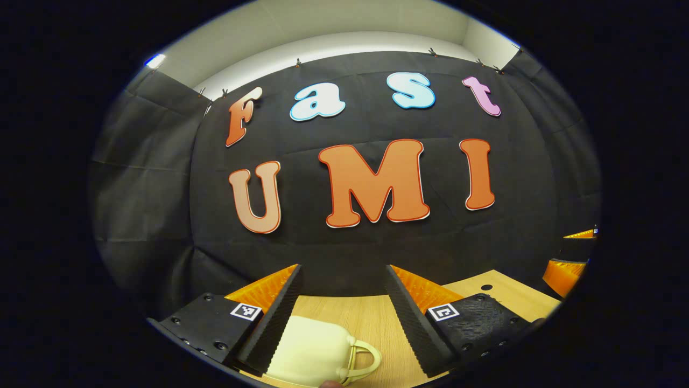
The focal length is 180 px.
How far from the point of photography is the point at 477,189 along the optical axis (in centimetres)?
57.7

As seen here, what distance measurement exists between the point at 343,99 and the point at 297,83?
28.8cm

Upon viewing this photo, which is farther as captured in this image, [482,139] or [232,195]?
[232,195]

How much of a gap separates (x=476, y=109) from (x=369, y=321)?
1.175 meters

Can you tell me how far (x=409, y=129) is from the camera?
1.929ft

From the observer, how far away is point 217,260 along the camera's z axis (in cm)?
76.1

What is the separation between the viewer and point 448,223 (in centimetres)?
60.8

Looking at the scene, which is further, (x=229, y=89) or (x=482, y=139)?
(x=229, y=89)

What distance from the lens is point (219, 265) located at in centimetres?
75.0

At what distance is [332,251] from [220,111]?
1119 millimetres

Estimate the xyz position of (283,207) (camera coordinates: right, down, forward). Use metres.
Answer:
(-0.247, 0.048, 0.665)

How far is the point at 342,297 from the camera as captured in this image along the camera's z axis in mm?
757

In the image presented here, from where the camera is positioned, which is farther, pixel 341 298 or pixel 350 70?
pixel 341 298

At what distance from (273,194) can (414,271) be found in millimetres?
709

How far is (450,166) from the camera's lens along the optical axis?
1.915 ft

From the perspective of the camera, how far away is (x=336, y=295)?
0.696 m

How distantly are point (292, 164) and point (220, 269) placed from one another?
83.2cm

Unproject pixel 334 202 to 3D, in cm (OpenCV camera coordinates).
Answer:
(-3.9, 2.6, 63.9)

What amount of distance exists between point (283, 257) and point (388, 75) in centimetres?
104.8

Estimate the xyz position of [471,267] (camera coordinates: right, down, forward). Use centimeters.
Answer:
(63.8, 40.0, 61.8)

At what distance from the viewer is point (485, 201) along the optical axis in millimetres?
579
